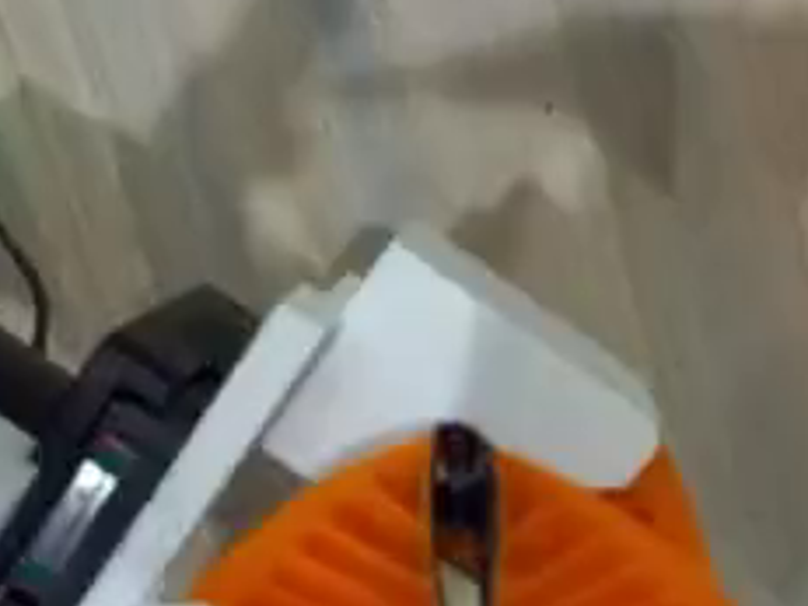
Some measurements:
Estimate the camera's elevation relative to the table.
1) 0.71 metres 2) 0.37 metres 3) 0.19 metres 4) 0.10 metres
2

